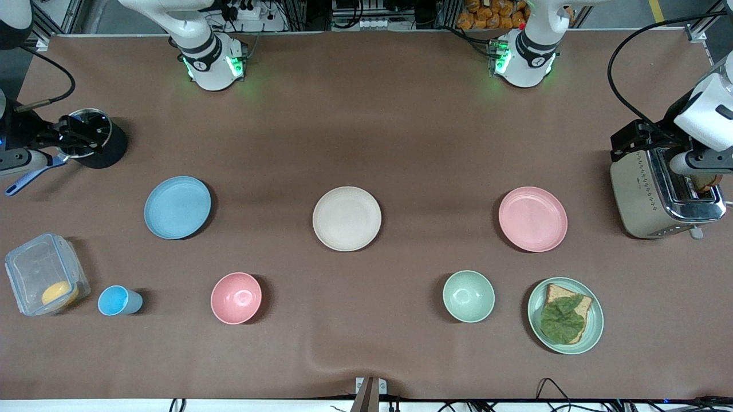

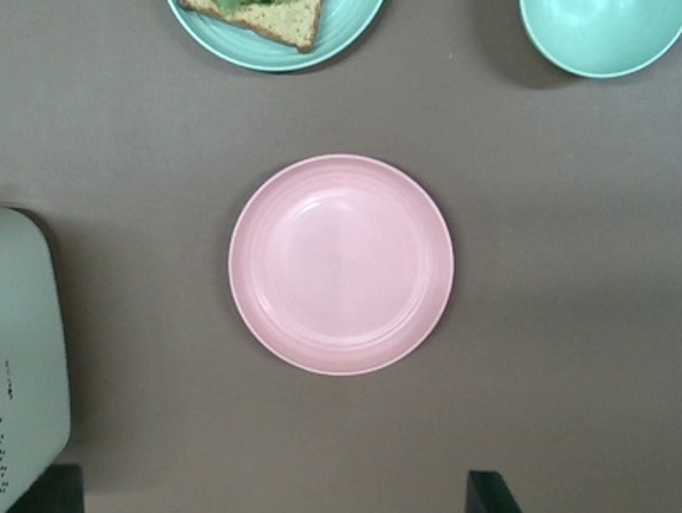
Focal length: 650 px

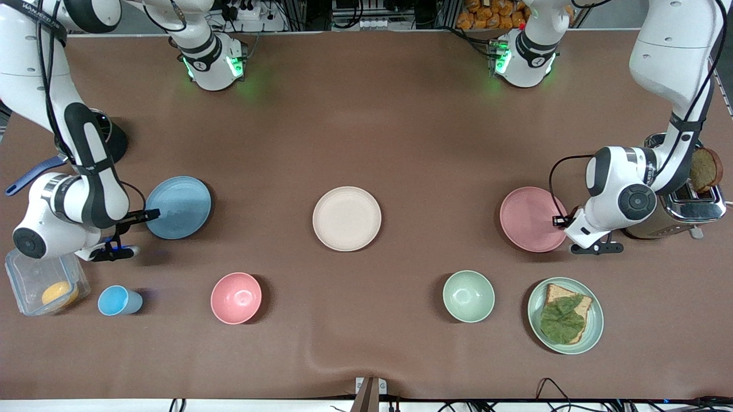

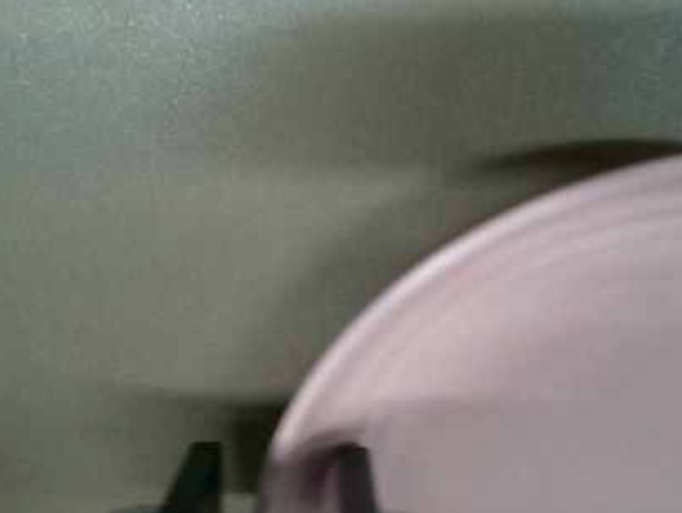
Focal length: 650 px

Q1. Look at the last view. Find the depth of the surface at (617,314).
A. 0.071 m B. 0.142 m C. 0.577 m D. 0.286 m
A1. B

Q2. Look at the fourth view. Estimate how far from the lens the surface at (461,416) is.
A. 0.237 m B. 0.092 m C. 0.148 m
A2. C

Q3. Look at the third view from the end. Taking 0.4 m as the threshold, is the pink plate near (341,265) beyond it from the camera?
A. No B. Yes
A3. B

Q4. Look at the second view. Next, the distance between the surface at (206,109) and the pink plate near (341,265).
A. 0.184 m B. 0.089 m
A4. A

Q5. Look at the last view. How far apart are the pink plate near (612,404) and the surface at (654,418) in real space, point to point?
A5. 0.010 m

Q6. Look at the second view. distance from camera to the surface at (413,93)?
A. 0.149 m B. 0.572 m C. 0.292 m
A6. B

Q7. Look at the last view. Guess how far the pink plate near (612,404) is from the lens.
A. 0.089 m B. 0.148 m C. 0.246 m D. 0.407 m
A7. B

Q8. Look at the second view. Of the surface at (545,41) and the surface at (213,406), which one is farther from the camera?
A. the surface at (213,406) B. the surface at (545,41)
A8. A

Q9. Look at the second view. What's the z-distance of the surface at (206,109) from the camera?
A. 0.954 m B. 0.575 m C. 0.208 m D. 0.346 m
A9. B

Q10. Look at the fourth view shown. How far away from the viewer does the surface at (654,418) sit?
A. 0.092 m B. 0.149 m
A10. B

